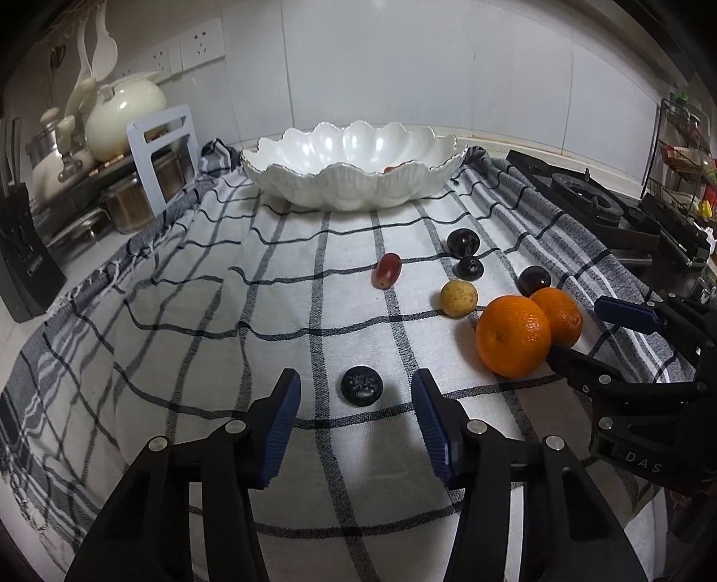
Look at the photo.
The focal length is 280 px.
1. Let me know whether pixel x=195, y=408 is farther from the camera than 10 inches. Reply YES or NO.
NO.
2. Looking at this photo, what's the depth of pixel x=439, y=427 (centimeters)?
7.7 centimeters.
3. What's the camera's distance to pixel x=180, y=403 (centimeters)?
13.9 centimeters.
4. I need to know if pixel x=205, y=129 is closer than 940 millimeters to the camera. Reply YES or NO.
YES.
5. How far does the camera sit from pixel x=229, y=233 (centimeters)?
27.8 centimeters.
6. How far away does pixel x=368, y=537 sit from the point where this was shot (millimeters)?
90 millimeters.
